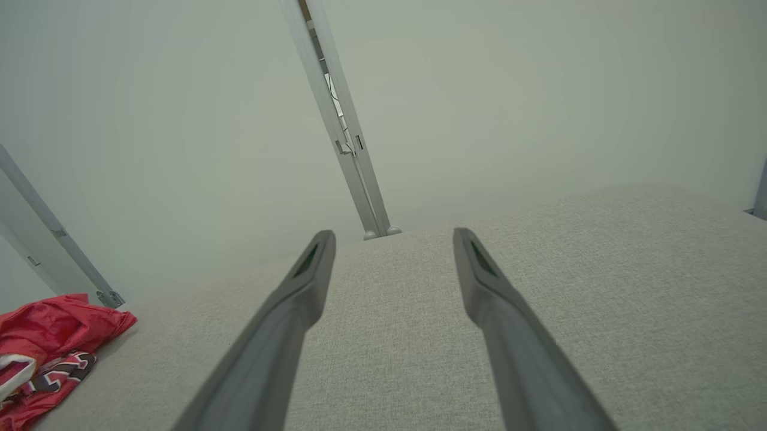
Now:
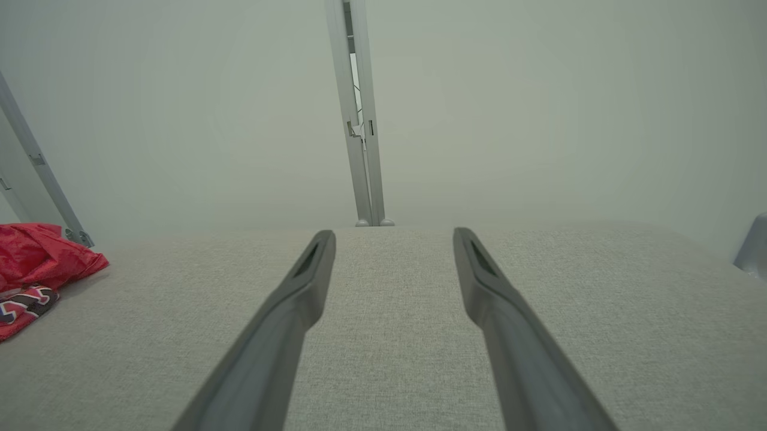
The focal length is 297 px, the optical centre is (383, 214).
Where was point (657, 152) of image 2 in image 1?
[649, 108]
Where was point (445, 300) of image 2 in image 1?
[449, 301]
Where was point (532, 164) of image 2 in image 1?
[525, 146]
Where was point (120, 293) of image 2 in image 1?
[150, 346]
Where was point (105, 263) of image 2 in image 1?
[133, 320]
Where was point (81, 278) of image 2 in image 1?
[114, 337]
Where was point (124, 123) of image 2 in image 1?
[132, 183]
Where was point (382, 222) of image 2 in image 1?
[389, 231]
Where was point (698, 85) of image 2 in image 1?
[677, 34]
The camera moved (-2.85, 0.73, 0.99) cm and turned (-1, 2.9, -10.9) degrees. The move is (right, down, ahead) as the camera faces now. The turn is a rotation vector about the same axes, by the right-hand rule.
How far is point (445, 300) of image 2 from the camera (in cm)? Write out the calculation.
Same point in image 1: (449, 301)
Lens distortion: small
Corrected for the turn = (449, 301) rotated by (1, -2.9, 10.9) degrees = (416, 304)
Disparity in x = 416 - 445 = -29 px
Pixels from centre = 416 - 383 = 33 px
Depth = (focal length × move right - pixels from centre × move ahead) / disparity = (297 × (-2.85) - 33 × 0.99) / (-29) = (-846.45 - 32.67) / (-29) = -879.12 / (-29) = 30.3 cm
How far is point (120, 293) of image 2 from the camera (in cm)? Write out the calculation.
Same point in image 1: (150, 346)
Lens distortion: too large to triangulate
Depth by eye ≈ 37.3 cm
